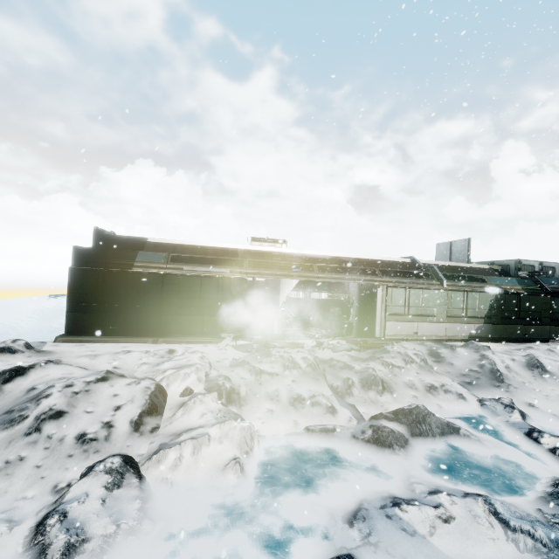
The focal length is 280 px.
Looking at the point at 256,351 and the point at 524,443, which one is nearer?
the point at 524,443

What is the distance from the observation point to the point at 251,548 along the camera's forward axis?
4168mm

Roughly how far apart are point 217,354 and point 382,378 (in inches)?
233

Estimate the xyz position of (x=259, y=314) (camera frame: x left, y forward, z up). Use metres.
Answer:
(0.92, 13.13, -1.62)

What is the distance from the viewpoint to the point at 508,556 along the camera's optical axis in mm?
3979

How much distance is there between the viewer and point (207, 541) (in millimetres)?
4215

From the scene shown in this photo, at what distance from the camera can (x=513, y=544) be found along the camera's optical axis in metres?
4.17

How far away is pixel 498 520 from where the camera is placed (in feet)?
14.8

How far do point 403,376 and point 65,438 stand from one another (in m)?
9.61

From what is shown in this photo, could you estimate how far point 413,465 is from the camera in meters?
6.00

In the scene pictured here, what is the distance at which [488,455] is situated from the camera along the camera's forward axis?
6.65 m

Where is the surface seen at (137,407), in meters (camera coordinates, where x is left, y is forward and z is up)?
(3.25, 6.39, -2.93)

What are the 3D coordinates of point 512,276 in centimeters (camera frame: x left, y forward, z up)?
(-1562, 1875, 21)

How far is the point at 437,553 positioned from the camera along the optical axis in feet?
13.0

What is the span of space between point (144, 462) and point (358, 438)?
469 centimetres

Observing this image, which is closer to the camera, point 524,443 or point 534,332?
point 524,443

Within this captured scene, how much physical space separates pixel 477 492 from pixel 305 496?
3.41 metres

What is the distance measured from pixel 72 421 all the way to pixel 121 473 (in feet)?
6.23

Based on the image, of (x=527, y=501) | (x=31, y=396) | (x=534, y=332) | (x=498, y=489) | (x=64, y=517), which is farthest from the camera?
(x=534, y=332)

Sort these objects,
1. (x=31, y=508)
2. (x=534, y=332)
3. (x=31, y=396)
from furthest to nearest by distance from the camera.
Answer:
1. (x=534, y=332)
2. (x=31, y=396)
3. (x=31, y=508)

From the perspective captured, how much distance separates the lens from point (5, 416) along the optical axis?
5.89 meters

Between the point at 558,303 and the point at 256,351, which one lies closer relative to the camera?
the point at 256,351

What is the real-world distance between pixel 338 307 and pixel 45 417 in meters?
19.5
